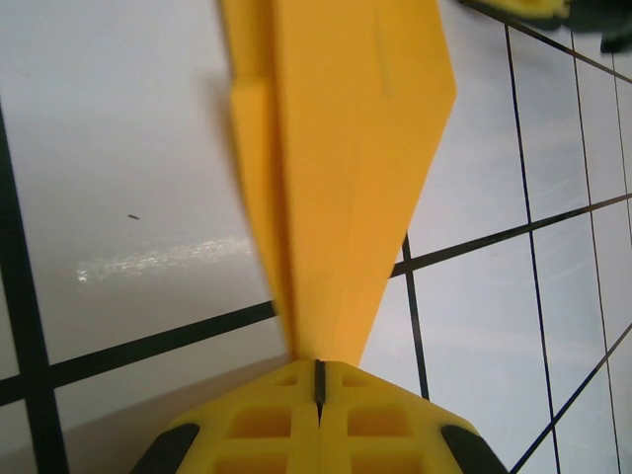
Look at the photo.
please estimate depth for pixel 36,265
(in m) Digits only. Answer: 0.064
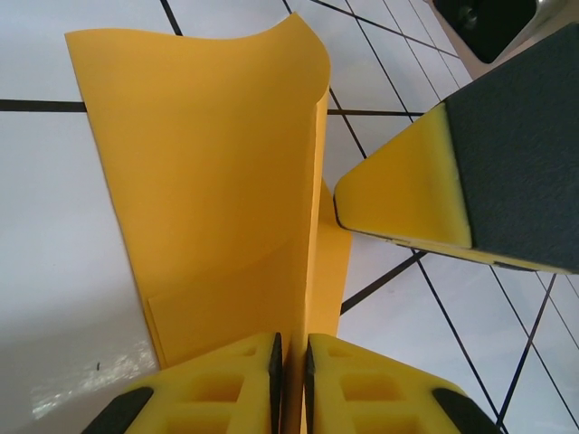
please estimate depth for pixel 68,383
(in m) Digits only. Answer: 0.085
